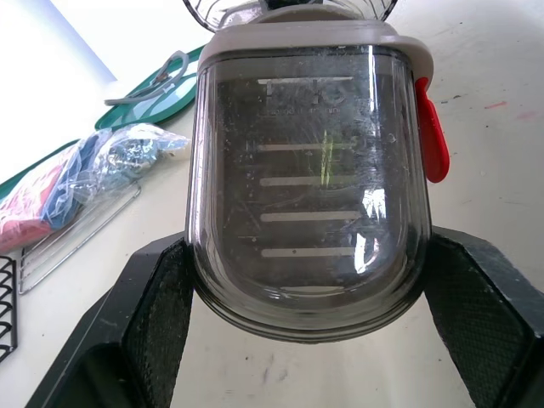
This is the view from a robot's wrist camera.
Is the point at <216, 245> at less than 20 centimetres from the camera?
Yes.
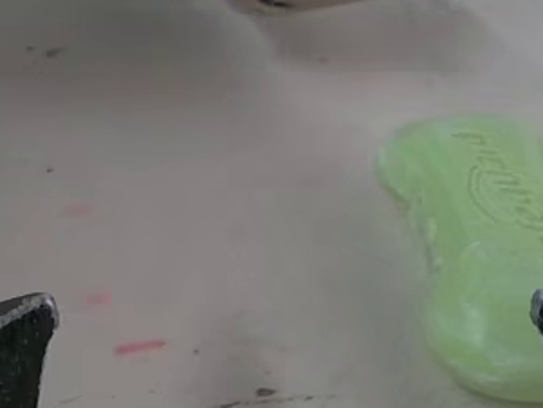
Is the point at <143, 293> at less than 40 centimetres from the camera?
Yes.
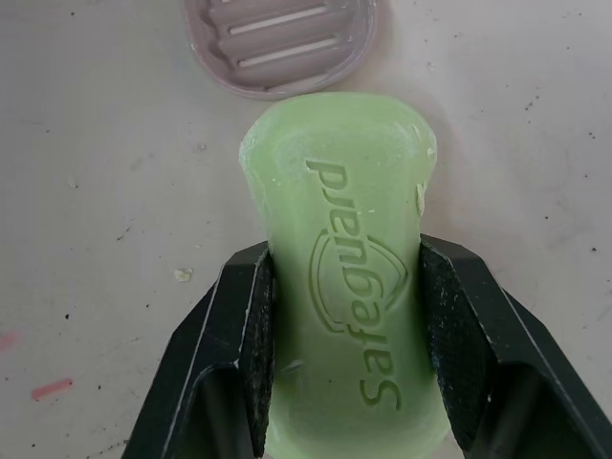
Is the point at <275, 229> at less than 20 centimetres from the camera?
Yes.
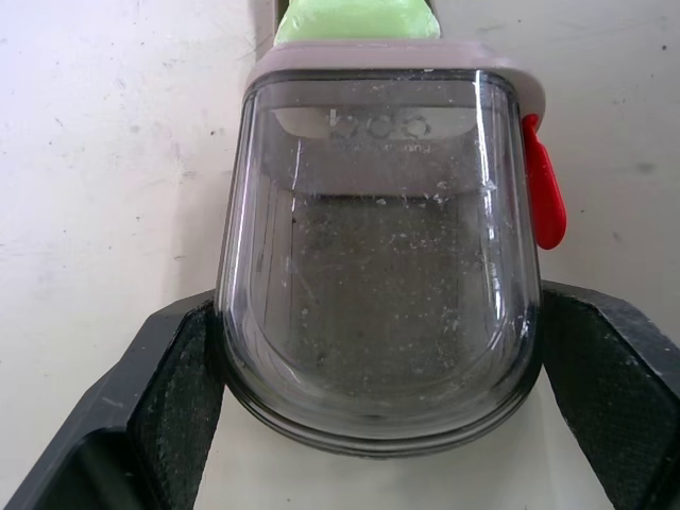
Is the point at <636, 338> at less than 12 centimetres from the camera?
Yes.
